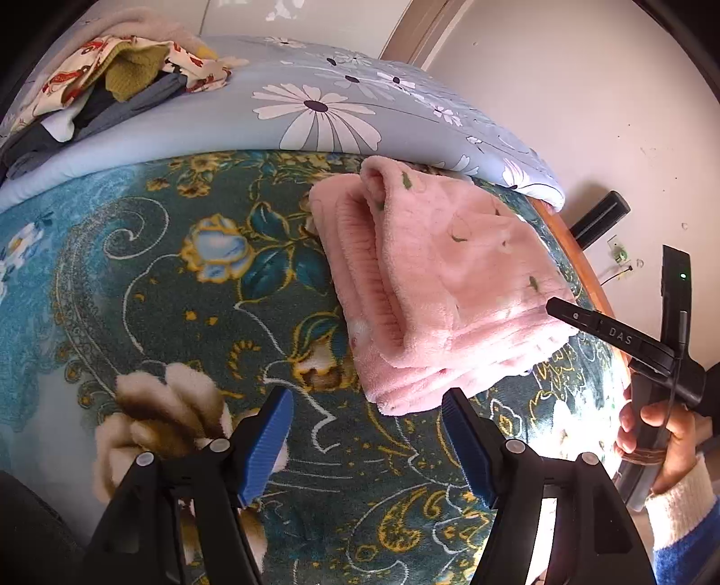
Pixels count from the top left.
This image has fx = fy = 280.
Q1. What's the camera's distance to point (560, 464)? Answer in a sentence.
A1. I'd estimate 7 centimeters.

Q2. is point (245, 196) nearer to camera compared to point (559, 204)
Write 1 for yes and 0 for no.
A2. 1

Q3. In this picture, how far from the camera is point (244, 348)? Tell me briefly.
A3. Close to 20 centimeters.

Q4. distance camera point (299, 151)
Answer in a sentence.
A4. Its depth is about 34 centimeters.

Q5. Under 10 centimeters from the camera, point (465, 482)? Write 1 for yes and 0 for no.
A5. 0

Q6. Depth estimate for point (192, 369), please. Tell me briefly.
A6. Approximately 17 centimeters.

Q7. Estimate, in the real 3D scene, the distance from point (559, 204) to point (299, 151). Tell me briefly.
A7. 75 centimeters or so.

